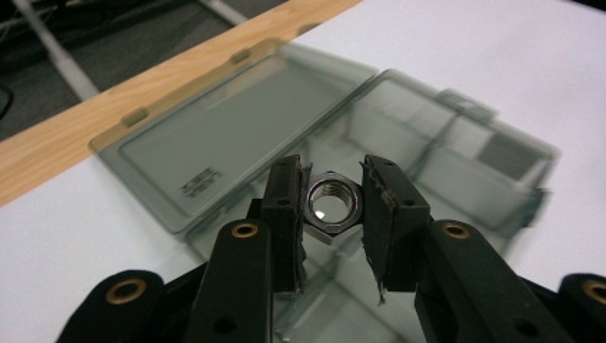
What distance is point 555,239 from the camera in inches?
8.08

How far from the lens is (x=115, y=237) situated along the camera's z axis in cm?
20.3

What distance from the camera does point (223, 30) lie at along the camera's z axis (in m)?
1.556

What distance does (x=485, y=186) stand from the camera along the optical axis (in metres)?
0.190

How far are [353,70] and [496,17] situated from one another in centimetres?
24.0

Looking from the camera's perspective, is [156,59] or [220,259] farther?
[156,59]

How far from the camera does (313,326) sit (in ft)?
0.565

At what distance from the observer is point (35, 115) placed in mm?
1229

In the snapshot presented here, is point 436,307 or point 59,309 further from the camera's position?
point 59,309

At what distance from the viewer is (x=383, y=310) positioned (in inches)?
6.96

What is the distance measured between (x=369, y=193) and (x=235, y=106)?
0.674ft

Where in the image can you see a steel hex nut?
(330, 202)

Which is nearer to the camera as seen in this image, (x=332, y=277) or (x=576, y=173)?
(x=332, y=277)

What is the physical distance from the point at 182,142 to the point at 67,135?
12.9 cm

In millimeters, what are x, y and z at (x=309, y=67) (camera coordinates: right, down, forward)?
(6, -99, 295)

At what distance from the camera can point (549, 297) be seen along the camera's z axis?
0.204ft

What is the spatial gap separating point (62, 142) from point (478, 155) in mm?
354

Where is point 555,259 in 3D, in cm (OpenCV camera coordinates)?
(16.1, 5.6, 19.7)
